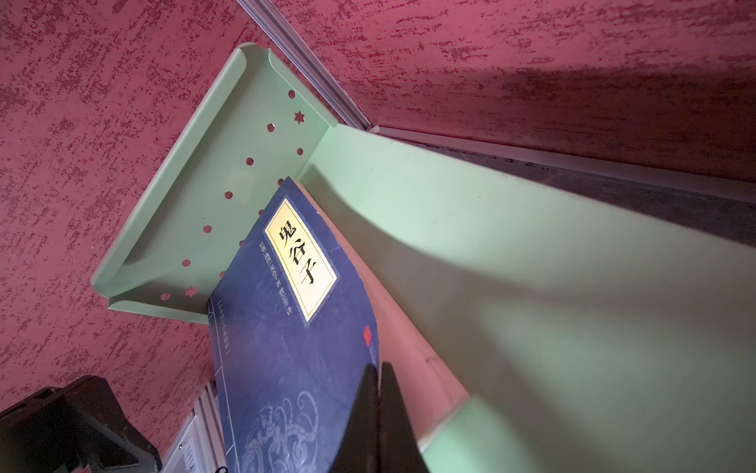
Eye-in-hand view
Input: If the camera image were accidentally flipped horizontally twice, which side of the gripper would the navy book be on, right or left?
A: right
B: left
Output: B
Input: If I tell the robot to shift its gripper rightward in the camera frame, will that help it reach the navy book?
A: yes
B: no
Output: B
